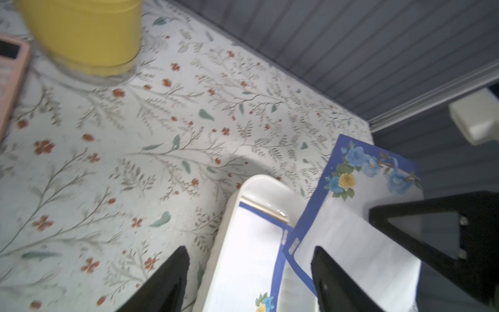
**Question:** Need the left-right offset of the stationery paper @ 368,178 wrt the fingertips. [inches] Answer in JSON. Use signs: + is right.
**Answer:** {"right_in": 4.6}

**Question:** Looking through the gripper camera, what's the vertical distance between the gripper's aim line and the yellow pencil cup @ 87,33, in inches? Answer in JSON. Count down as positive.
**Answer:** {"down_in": -4.4}

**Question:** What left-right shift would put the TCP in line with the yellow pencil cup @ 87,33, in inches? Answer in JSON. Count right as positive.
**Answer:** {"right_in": -6.3}

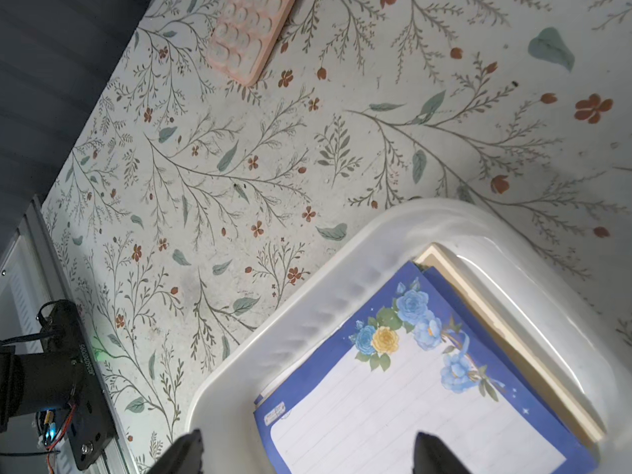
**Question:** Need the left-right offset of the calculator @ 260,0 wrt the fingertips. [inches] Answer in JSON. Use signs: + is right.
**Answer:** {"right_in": -2.0}

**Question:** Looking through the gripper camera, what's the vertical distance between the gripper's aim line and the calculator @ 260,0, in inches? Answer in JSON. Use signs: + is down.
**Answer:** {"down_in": -6.0}

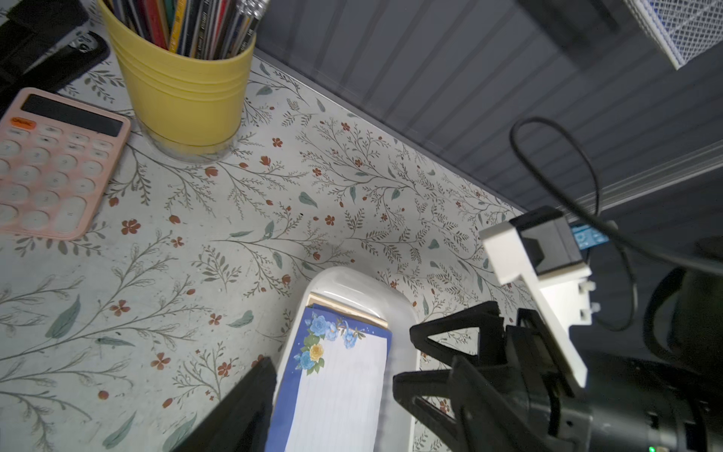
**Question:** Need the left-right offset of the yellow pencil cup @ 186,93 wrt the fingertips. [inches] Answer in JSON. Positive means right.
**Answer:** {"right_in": -6.1}

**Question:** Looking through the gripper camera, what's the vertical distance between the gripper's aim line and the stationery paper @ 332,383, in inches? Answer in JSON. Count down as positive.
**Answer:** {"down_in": 8.1}

